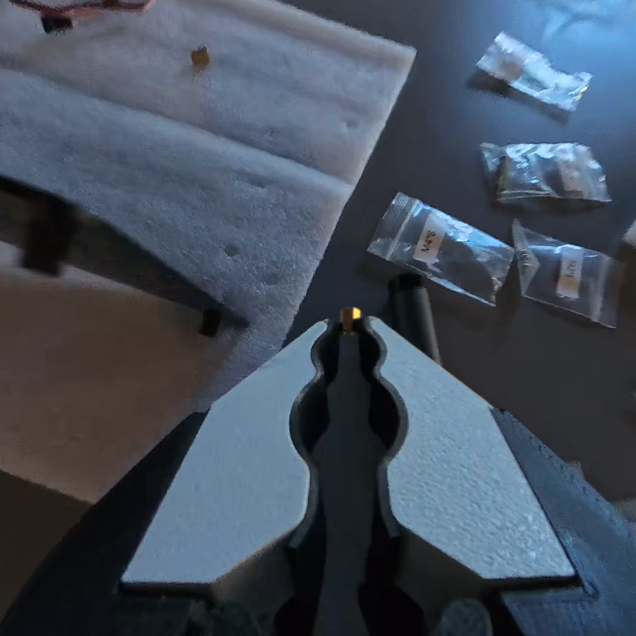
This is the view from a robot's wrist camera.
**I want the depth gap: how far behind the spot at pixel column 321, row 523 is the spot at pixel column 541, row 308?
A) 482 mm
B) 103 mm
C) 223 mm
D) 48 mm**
D) 48 mm

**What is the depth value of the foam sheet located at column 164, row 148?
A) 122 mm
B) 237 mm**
B) 237 mm

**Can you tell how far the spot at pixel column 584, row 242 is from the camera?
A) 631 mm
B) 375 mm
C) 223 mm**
C) 223 mm

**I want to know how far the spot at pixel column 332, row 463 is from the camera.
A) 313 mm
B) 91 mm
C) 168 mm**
C) 168 mm

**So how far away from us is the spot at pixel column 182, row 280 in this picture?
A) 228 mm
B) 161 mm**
B) 161 mm

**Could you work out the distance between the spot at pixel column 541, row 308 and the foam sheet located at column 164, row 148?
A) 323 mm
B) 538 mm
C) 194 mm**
C) 194 mm

